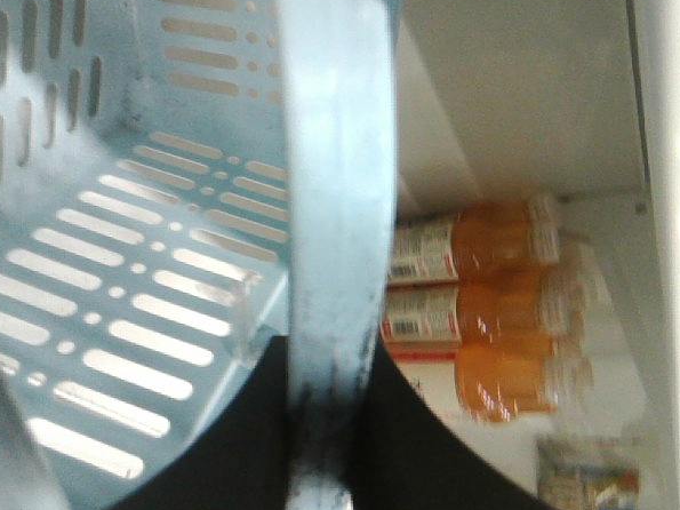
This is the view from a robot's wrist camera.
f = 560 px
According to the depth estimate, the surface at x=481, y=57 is forty-nine centimetres from the camera.
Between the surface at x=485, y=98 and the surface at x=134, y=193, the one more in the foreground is the surface at x=134, y=193.
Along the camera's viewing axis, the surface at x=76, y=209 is thirty-one centimetres out.
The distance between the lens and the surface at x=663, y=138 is fourteen centimetres.
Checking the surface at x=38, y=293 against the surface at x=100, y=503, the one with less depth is the surface at x=100, y=503.
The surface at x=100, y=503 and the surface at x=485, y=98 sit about forty-six centimetres from each other.
